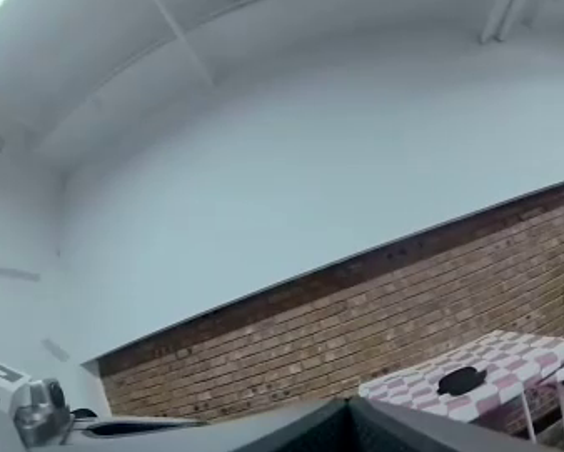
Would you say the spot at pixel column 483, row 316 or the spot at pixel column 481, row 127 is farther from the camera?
spot at pixel column 481, row 127

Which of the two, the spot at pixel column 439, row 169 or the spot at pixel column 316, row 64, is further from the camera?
spot at pixel column 316, row 64

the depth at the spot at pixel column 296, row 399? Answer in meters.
1.19

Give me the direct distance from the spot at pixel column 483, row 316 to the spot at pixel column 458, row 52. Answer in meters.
1.91

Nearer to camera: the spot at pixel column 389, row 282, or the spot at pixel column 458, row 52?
spot at pixel column 389, row 282

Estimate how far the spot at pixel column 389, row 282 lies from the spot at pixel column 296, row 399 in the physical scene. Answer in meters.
0.84

